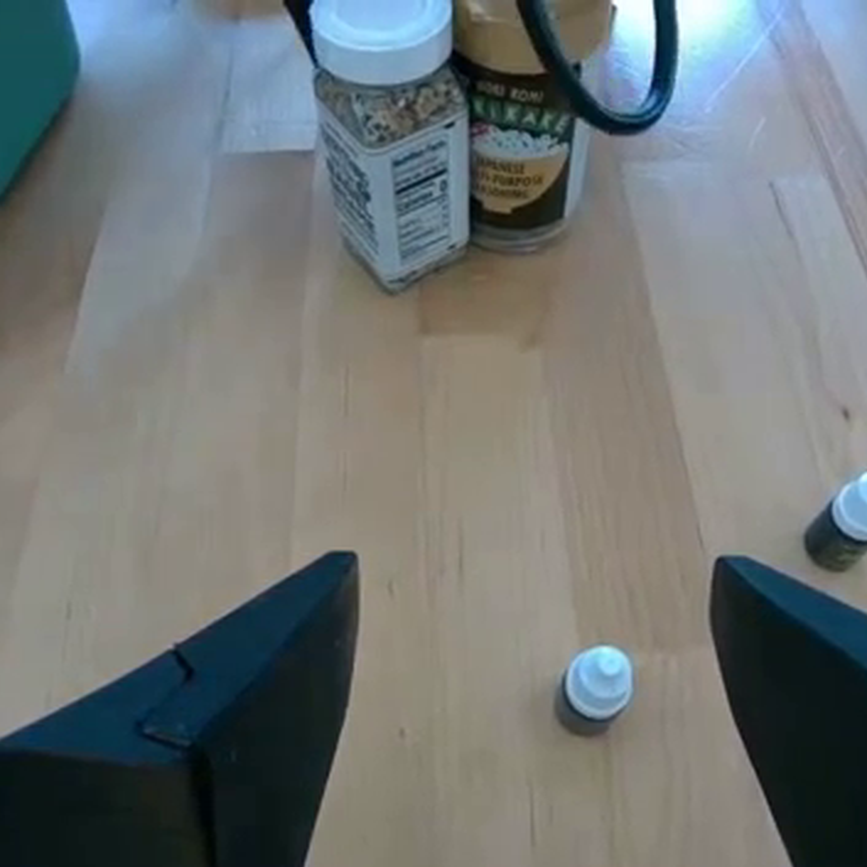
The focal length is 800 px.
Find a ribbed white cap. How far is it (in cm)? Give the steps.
Position in the image: (411, 47)
Opposite edges: (315, 42), (450, 42)
Size in pixels = 450 − 315 = 135 px
True size ≈ 4.2 cm
Depth = focal length × true size ÷ size in pixels = 800 × 4.2 ÷ 135 = 24.9 cm
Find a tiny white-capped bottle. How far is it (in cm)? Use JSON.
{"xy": [863, 512], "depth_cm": 23.9}
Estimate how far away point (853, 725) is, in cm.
7.3
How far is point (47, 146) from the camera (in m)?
0.377
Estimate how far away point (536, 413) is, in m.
0.299
